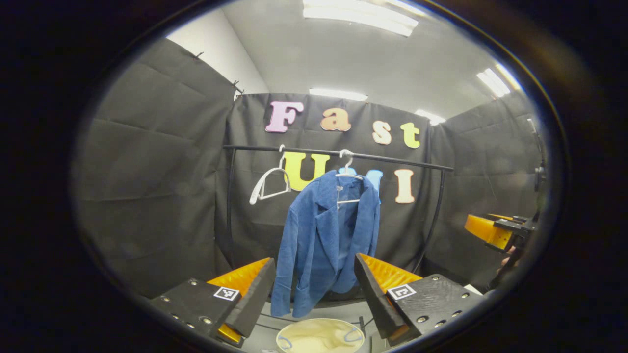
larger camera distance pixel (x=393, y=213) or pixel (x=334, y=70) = Pixel (x=334, y=70).
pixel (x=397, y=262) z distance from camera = 105.5 cm.
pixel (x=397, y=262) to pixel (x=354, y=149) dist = 117.2 cm.
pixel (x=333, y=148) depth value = 112.7 cm.
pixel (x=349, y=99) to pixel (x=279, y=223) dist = 125.0 cm.
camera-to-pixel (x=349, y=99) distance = 115.9 cm.
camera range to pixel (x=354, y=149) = 110.5 cm.
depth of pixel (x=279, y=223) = 101.6 cm.
